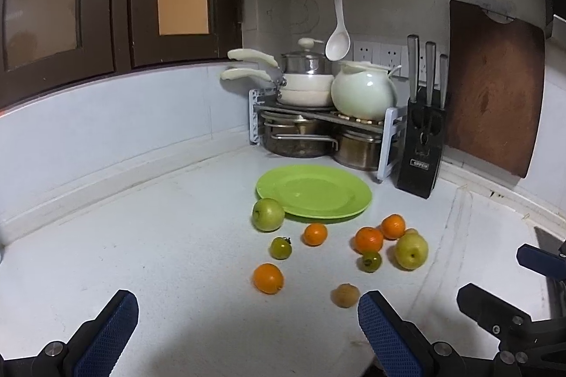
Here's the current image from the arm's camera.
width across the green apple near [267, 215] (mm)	49
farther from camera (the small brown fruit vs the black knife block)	black knife block
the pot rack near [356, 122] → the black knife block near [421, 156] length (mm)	161
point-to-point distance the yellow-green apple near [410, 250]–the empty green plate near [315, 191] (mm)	246
